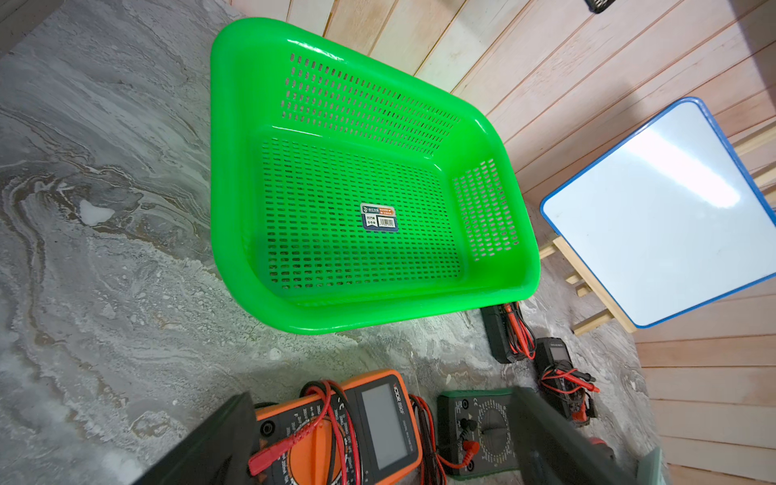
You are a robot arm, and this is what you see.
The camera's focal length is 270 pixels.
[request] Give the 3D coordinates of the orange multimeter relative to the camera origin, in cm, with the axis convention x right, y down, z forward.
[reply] (0.0, 13.7, 24.1)
